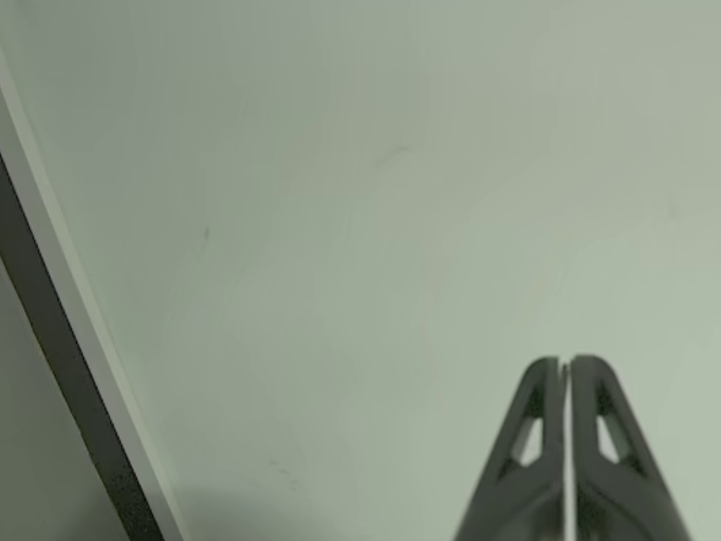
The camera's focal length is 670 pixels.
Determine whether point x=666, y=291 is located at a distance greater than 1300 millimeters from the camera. No.
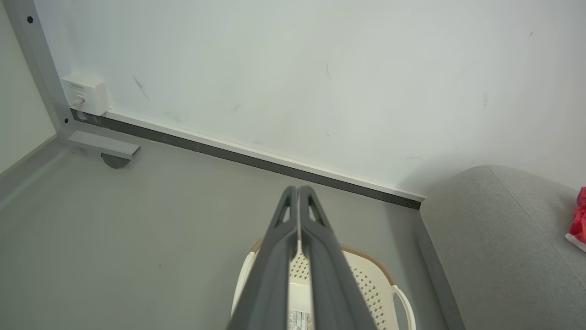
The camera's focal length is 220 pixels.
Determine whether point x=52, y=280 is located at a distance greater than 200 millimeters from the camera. Yes.
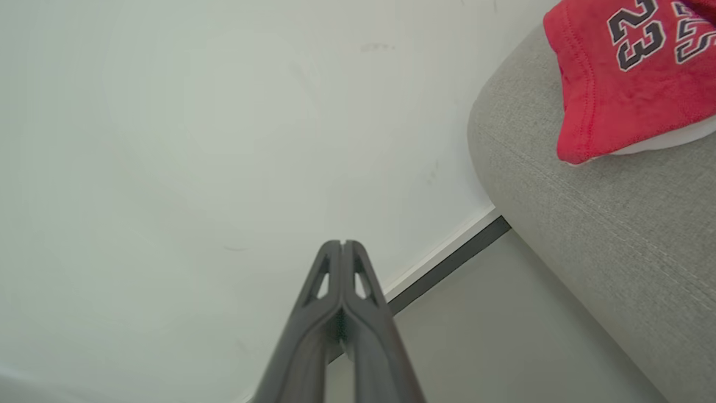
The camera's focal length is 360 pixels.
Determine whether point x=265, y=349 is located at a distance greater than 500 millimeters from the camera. Yes.
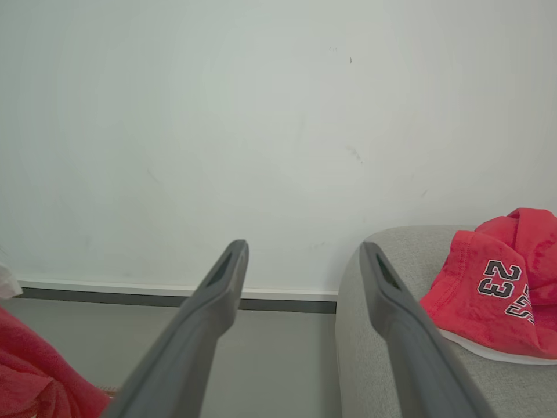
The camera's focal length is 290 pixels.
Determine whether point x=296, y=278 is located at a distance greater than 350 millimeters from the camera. Yes.
